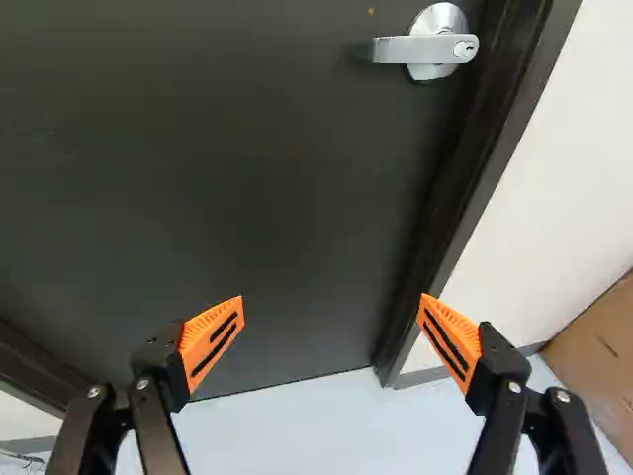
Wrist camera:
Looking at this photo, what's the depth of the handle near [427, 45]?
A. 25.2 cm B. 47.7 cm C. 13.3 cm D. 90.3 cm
A
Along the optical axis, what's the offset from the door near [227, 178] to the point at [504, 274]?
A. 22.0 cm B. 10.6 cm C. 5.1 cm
A
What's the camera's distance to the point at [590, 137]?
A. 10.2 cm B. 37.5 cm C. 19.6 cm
B
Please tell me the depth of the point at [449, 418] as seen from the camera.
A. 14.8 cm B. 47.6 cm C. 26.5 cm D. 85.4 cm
D
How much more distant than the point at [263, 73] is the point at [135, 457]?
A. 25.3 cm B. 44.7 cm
B
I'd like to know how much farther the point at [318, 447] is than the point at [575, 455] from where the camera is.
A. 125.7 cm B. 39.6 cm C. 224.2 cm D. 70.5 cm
D
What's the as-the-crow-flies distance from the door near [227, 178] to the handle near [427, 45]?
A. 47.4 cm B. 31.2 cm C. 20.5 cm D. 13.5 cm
B
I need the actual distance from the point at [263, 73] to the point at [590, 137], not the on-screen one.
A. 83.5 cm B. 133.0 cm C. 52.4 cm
C
